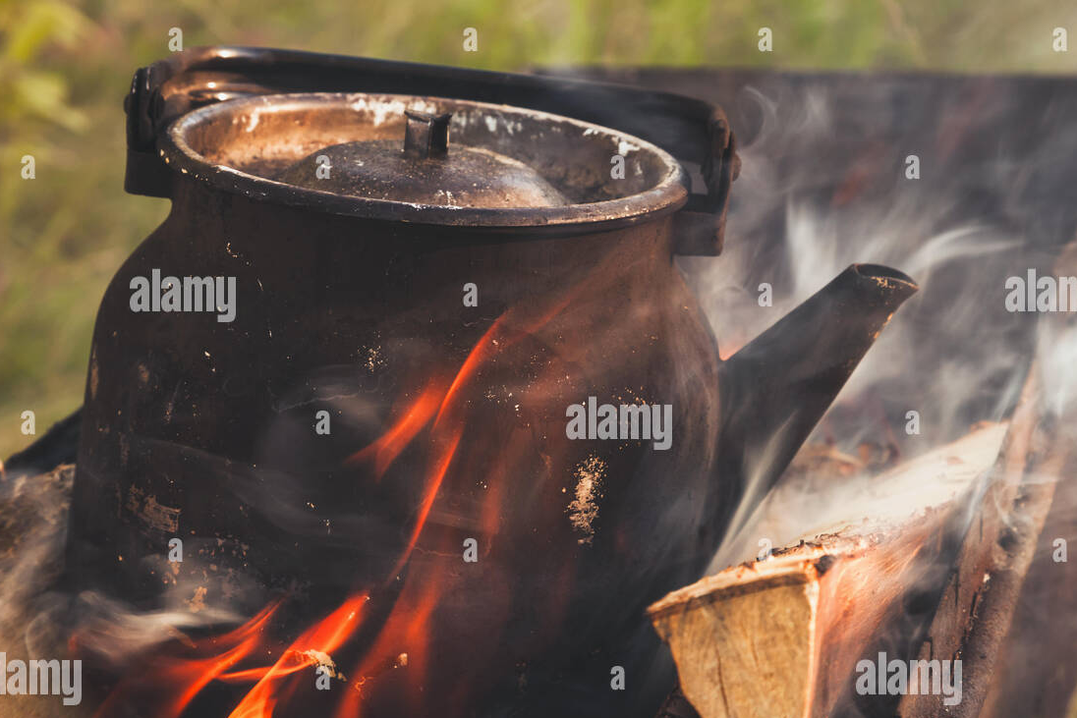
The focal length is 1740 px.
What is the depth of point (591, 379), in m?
0.493
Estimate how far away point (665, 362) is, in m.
0.514
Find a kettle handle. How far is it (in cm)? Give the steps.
Pixel: (534, 92)
Endpoints: (135, 82), (733, 143)
Span in the image = √((733 - 135)² + (143 - 82)²) = 601 px
Physical span ≈ 20.0 cm
Distance from the camera = focal length · physical span / span in the image = 1740 · 20.0 / 601 = 57.9 cm
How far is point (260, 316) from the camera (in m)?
0.485
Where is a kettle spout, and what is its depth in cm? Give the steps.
Pixel: (794, 382)
Endpoints: (717, 530), (876, 264)
Span in the image = √((876 - 717)² + (530 - 264)²) = 310 px
Physical span ≈ 9.9 cm
Distance from the camera = focal length · physical span / span in the image = 1740 · 9.9 / 310 = 55.6 cm
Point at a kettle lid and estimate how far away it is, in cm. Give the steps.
Pixel: (426, 161)
Endpoints: (158, 142), (687, 184)
Span in the image = √((687 - 158)² + (184 - 142)²) = 531 px
Physical span ≈ 16.3 cm
Distance from the camera = focal length · physical span / span in the image = 1740 · 16.3 / 531 = 53.4 cm
